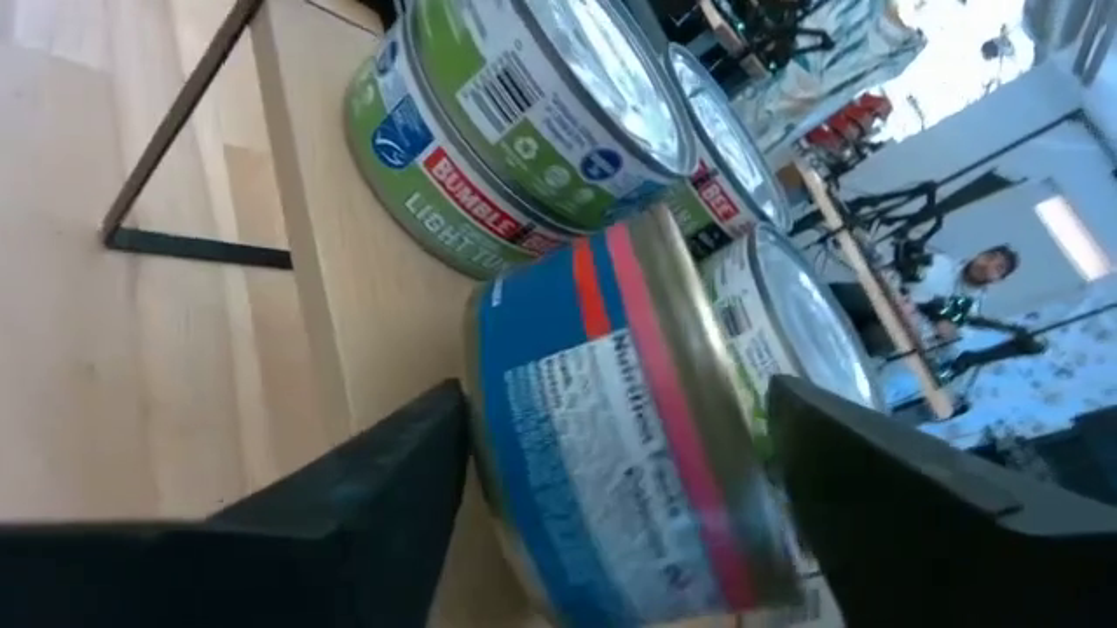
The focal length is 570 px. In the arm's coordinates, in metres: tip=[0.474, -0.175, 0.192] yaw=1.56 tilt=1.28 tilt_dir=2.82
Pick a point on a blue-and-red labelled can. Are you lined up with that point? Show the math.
Blue-and-red labelled can: at (637, 436)
Going straight down, the gripper lands at: (203, 627)
Offset right in the image ≈ -0.007 m, after correcting for the viewing angle (in raw pixels, the point is right of the landing spot)
Offset up in the image ≈ -0.014 m, after correcting for the viewing angle (in raw pixels, the point is above the landing spot)
Image right, in the arm's axes = (cos(yaw), sin(yaw)) = (cos(1.56), sin(1.56)) = (0.011, 1.000)
Image up, in the arm's axes = (-sin(yaw), cos(yaw)) = (-1.000, 0.011)
Move = offset right × image right + offset up × image up = -0.007 × (0.011, 1.000) + (-0.014) × (-1.000, 0.011) = (0.014, -0.007) m
Target = tip + move = (0.474, -0.175) + (0.014, -0.007) = (0.488, -0.182) m
Length of the move = √(0.014² + (-0.007)²) = 0.016 m
Lined up (within 0.02 m)? 0.016 < 0.02, so yes
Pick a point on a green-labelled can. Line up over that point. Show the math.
Green-labelled can: at (507, 131)
Going straight down, the gripper lands at: (203, 627)
Offset right in the image ≈ -0.035 m, after correcting for the viewing angle (in raw pixels, the point is right of the landing spot)
Offset up in the image ≈ 0.061 m
Image right, in the arm's axes = (cos(yaw), sin(yaw)) = (cos(1.56), sin(1.56)) = (0.011, 1.000)
Image up, in the arm's axes = (-sin(yaw), cos(yaw)) = (-1.000, 0.011)
Move = offset right × image right + offset up × image up = -0.035 × (0.011, 1.000) + 0.061 × (-1.000, 0.011) = (-0.061, -0.034) m
Target = tip + move = (0.474, -0.175) + (-0.061, -0.034) = (0.413, -0.209) m
Length of the move = √((-0.061)² + (-0.034)²) = 0.070 m
Lined up before the move (within 0.02 m)? 0.070 ≥ 0.02, so no
